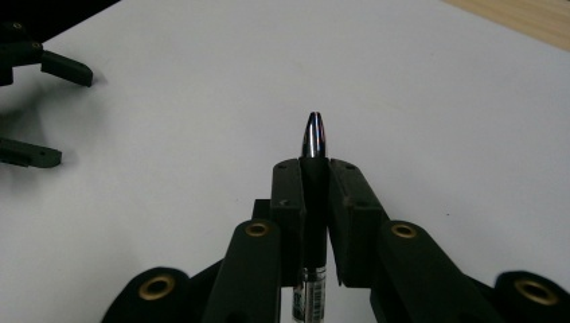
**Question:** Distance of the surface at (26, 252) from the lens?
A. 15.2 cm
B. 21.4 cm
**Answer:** B

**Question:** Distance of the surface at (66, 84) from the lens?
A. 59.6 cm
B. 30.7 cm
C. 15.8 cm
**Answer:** B

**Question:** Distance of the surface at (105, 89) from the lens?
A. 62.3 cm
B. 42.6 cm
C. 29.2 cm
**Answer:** C

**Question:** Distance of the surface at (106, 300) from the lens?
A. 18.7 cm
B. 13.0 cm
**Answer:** A

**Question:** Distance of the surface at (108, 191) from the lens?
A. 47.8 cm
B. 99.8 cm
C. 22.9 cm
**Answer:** C

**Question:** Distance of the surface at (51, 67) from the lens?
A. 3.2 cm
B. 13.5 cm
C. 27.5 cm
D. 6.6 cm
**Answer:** C

